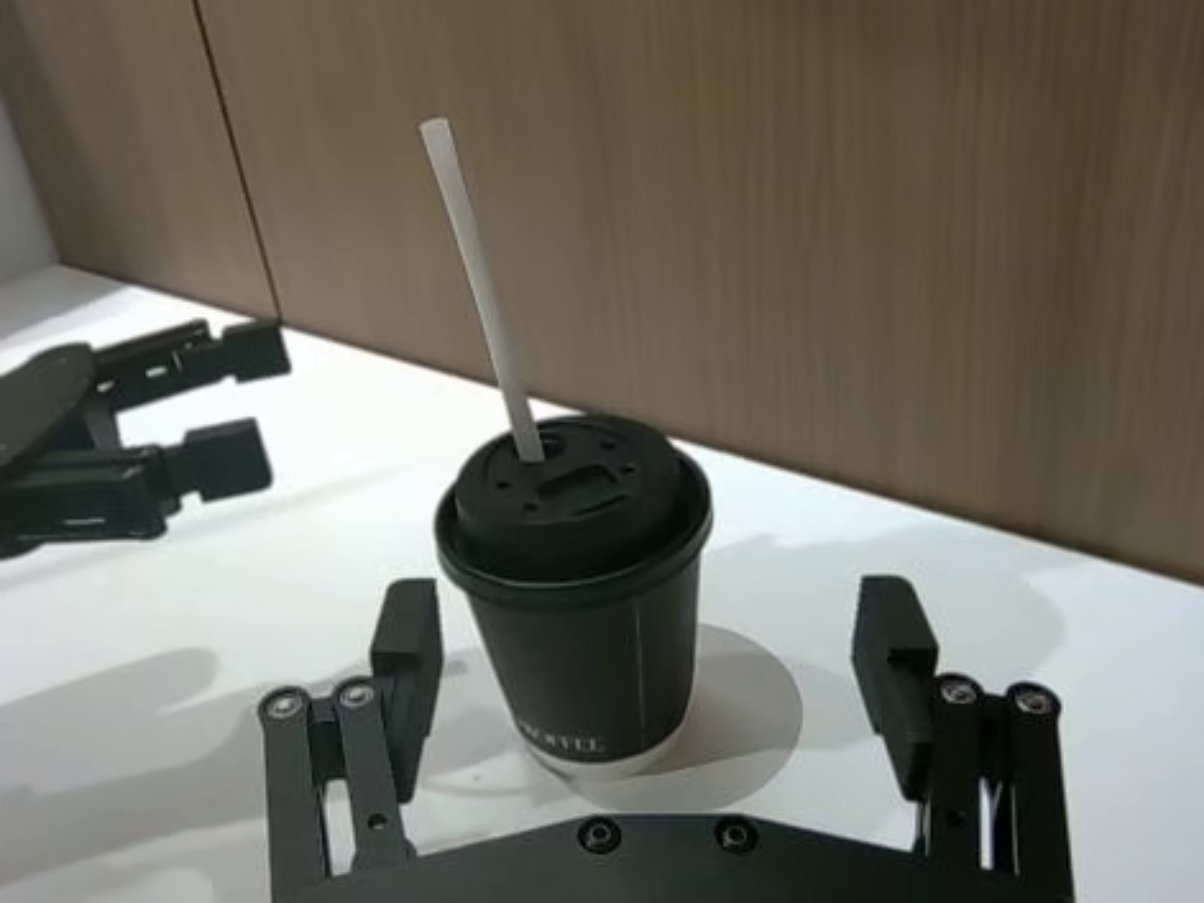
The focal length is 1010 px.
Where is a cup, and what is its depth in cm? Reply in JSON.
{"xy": [573, 594], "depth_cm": 29.1}
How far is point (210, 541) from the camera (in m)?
0.508
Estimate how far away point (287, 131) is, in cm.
64.1
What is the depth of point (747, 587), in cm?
43.0
